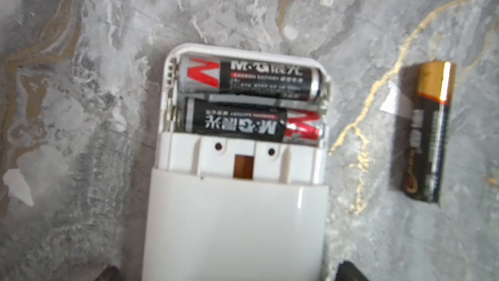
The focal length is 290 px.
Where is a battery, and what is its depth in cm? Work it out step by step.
Position in the image: (436, 78)
Endpoints: (419, 200), (438, 61)
Size in the image = sqrt((438 - 419)^2 + (200 - 61)^2) = 140 px
Real size: about 4.4 cm
Distance = focal length * real size / size in the image = 290 * 4.4 / 140 = 9.1 cm
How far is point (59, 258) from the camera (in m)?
0.097
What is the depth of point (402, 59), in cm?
10.2
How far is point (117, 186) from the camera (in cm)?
9.8
